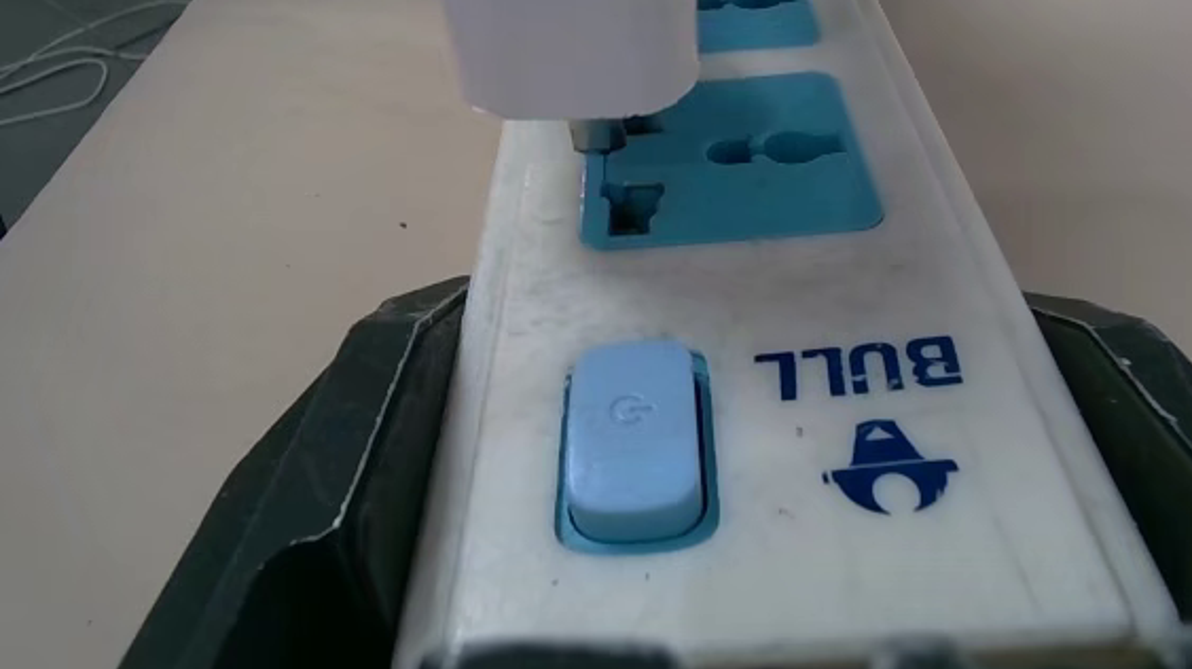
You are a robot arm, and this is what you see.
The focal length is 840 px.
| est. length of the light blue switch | 17 mm |
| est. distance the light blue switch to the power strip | 17 mm |
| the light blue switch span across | 11 mm |
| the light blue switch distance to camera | 66 mm |
